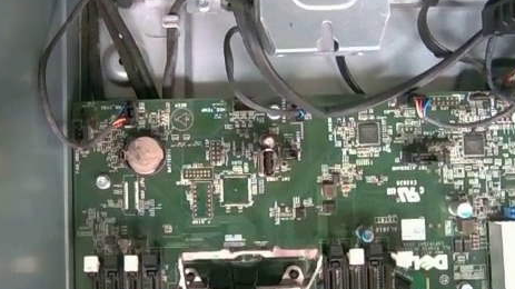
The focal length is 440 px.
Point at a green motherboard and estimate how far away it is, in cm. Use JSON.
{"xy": [218, 177], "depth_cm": 24.1}
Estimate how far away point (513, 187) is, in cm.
24.0
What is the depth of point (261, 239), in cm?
24.0
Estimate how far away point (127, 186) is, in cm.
24.1
